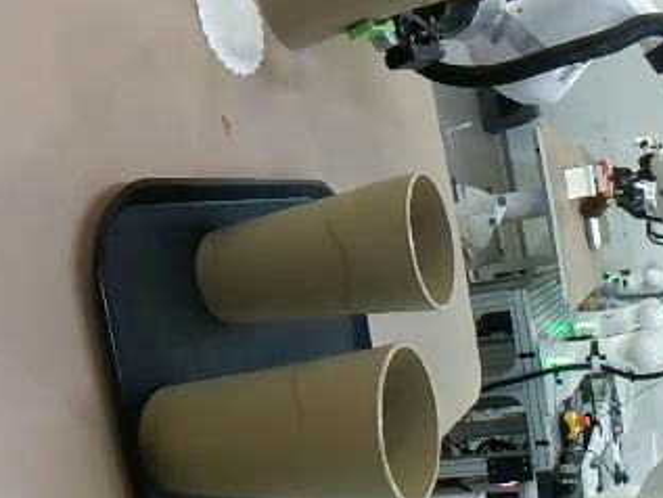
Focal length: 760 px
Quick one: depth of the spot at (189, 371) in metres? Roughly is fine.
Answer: The spot at (189, 371) sits about 0.48 meters away.
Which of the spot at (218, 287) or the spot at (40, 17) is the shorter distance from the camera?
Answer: The spot at (40, 17), by the look of it.
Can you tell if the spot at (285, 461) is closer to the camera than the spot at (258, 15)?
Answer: Yep.
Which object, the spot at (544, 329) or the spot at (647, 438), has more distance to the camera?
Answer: The spot at (647, 438) is further.
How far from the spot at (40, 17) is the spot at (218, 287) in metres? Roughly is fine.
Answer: approx 0.21 meters
